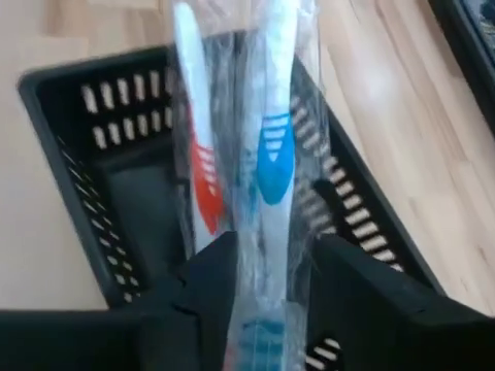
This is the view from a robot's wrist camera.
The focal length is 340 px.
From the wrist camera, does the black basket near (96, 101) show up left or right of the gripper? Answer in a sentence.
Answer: The lateral correction needed for the black basket near (96, 101) is to the left.
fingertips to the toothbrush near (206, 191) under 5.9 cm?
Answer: Yes
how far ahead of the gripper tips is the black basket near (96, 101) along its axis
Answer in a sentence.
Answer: Only counting the approach direction, the black basket near (96, 101) is forward of the fingertip plane by 0.040 m.
